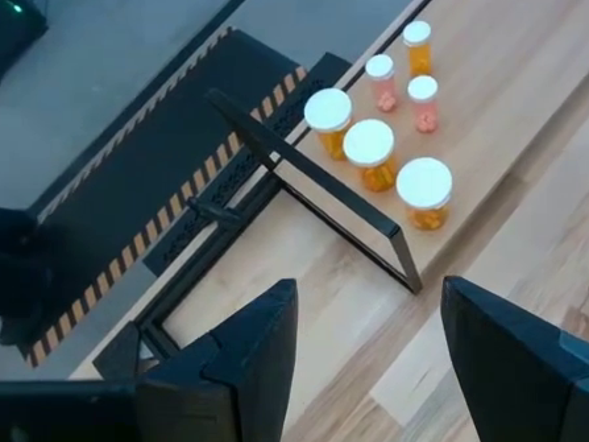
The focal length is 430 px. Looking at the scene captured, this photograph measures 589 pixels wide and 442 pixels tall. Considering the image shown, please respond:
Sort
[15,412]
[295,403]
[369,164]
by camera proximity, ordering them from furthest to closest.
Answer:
1. [295,403]
2. [369,164]
3. [15,412]

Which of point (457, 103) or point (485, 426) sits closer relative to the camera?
point (485, 426)

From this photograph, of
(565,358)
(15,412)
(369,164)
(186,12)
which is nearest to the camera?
(15,412)

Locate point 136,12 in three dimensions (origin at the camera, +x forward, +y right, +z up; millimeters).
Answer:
(2147, -768, 1018)

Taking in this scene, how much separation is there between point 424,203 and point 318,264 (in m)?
0.165

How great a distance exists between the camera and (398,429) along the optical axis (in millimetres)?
382

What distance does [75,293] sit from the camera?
1.621 metres

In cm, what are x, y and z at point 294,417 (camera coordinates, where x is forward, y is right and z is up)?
(41.6, 0.1, -19.2)

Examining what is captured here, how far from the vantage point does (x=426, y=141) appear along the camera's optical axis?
1.409 ft

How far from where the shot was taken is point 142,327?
0.490 metres

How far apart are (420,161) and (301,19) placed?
163.7 centimetres

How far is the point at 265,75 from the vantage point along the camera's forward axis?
1.712 metres

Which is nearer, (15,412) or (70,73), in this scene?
(15,412)

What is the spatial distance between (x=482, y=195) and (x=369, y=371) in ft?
0.659

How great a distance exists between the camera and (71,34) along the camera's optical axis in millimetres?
2245

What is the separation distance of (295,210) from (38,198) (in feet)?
5.742

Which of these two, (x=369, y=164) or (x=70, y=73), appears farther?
(x=70, y=73)

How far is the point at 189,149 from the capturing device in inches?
66.66

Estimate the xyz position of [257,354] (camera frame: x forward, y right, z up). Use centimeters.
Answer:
(6.9, -0.6, -2.1)

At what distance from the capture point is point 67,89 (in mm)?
2093

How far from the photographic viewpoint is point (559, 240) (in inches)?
15.54

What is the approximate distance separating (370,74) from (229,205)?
225 millimetres

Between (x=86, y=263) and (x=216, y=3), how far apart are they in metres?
1.275
